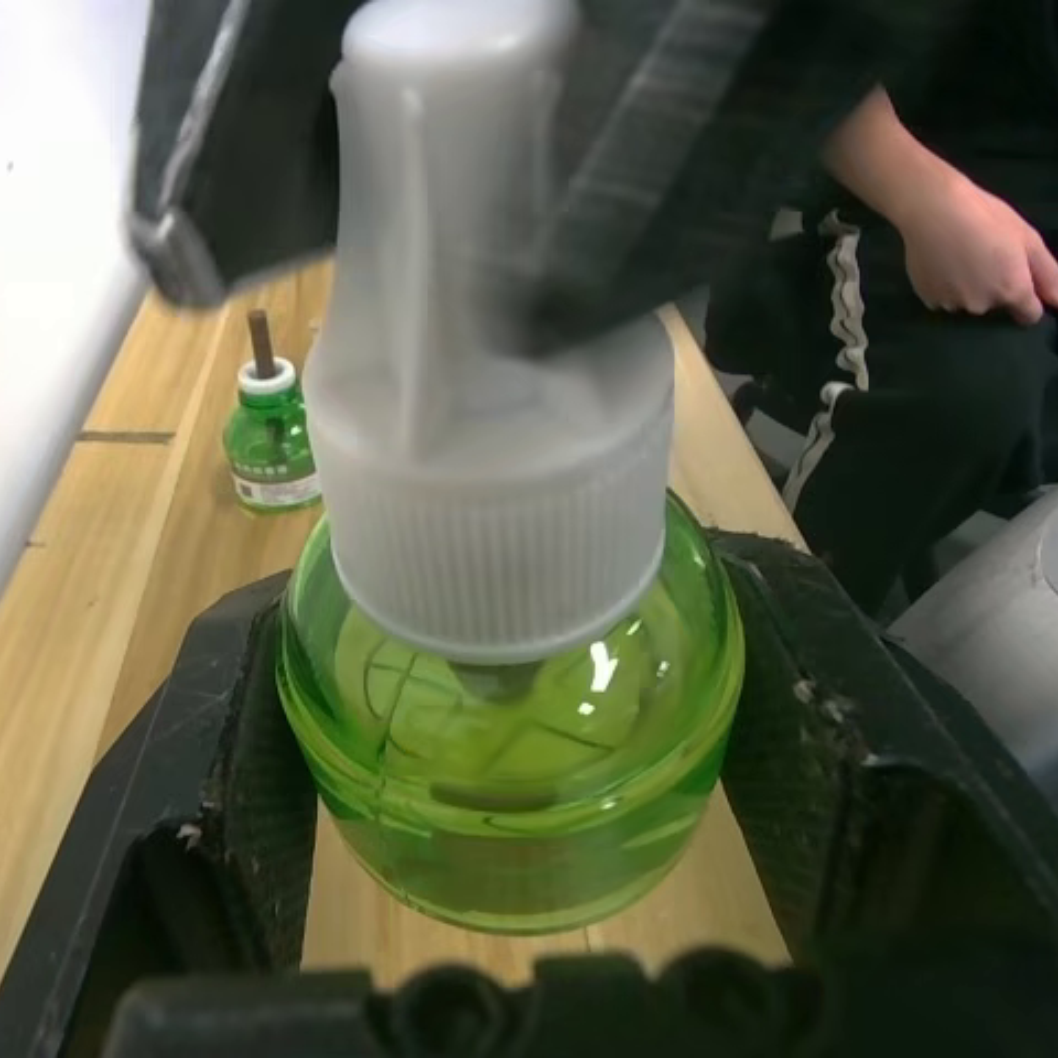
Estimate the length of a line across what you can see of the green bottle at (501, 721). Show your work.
Actual span ≈ 3.7 cm
Edge pixels: (295, 735), (735, 707)
Span in pixels = √((735 − 295)² + (735 − 707)²) = 441 px
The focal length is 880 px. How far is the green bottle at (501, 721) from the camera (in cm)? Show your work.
Depth = focal length × actual span / span in pixels = 880 × 3.7 / 441 = 7.4 cm
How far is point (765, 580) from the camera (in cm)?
7.7
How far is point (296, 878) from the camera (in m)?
0.08
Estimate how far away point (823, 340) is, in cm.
85.8
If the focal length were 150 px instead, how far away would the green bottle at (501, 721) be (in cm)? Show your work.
Depth = focal length × actual span / span in pixels = 150 × 3.7 / 441 = 1.3 cm
